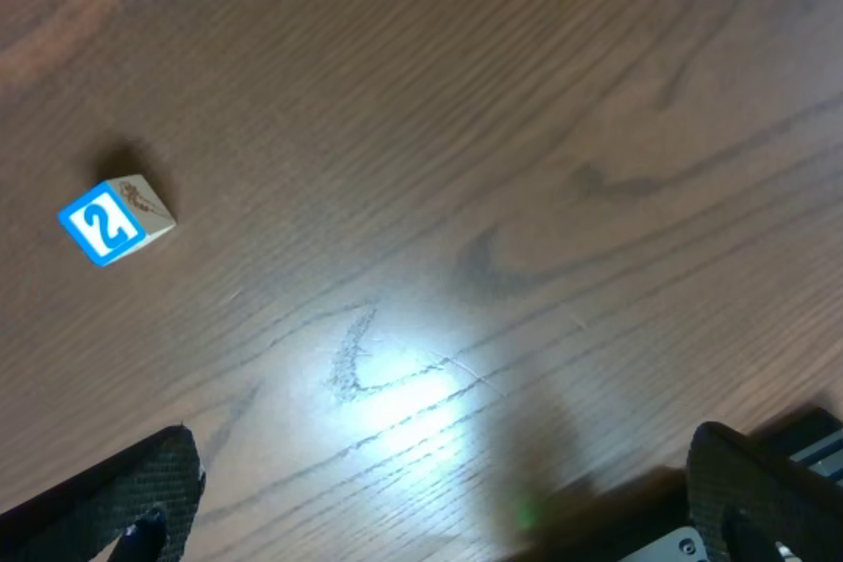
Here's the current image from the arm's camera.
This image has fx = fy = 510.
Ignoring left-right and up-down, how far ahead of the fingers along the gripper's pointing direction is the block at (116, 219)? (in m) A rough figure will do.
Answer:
0.14 m
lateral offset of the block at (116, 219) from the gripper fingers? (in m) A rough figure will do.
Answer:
left: 0.14 m
